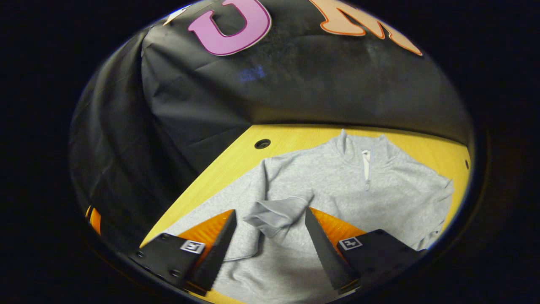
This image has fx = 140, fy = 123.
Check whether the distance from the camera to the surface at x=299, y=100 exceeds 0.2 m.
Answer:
Yes.
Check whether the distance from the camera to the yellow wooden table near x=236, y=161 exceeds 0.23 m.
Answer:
Yes.
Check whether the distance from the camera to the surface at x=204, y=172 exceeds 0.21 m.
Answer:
Yes.
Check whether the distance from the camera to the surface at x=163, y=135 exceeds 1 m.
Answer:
No.
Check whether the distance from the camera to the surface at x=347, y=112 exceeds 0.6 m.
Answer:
No.
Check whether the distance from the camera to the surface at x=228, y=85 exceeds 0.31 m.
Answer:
Yes.
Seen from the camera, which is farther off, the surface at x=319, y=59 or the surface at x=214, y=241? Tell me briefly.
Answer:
It's the surface at x=319, y=59.
